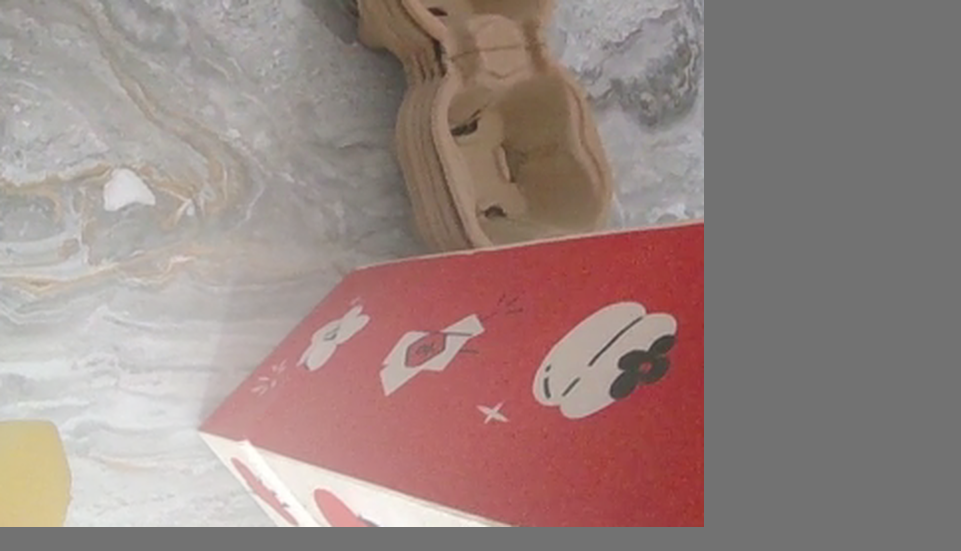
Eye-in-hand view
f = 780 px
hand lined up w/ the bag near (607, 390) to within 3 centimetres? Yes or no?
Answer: No.
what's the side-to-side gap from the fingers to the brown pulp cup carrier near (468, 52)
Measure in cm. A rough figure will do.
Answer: Right by 2 centimetres.
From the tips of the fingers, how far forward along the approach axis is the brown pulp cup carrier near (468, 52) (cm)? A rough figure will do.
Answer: 29 centimetres.
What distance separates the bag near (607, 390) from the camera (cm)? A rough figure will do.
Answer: 19 centimetres.
